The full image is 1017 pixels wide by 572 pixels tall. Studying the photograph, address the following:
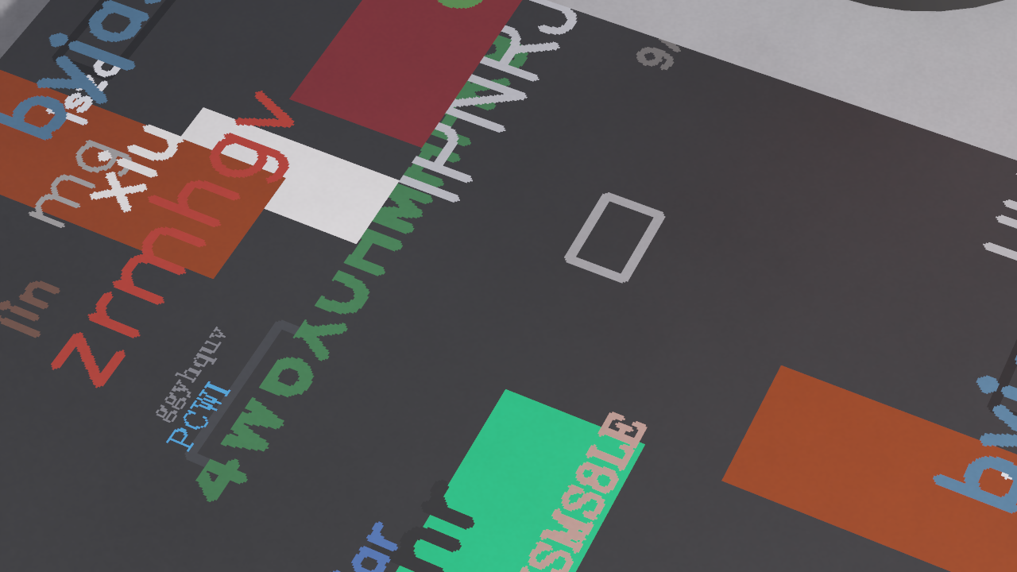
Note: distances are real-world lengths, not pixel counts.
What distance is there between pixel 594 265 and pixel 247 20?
0.277 feet

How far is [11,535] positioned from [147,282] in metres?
0.05

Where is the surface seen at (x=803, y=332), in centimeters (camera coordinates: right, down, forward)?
(4.8, 0.8, 37.0)

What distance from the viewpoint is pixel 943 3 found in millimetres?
426

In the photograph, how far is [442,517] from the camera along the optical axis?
0.35 meters

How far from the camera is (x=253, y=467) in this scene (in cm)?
35.5

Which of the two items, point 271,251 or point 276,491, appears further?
point 271,251

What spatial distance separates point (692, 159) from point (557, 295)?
0.123ft

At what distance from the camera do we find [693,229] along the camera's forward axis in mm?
383

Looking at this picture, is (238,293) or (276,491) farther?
(238,293)

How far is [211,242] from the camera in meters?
0.38

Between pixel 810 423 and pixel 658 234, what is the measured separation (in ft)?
0.15

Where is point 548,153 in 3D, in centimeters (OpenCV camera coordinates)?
(0.7, -2.3, 39.4)

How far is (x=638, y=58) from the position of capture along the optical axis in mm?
407

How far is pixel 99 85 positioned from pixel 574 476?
11.7cm

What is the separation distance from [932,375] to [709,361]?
0.04 meters

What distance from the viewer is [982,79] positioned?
417 mm

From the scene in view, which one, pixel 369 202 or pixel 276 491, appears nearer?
pixel 276 491

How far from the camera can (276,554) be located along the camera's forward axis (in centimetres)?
34.6

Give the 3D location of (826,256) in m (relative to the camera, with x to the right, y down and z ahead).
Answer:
(0.053, -0.005, 0.379)

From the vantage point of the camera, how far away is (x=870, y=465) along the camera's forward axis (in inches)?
13.94
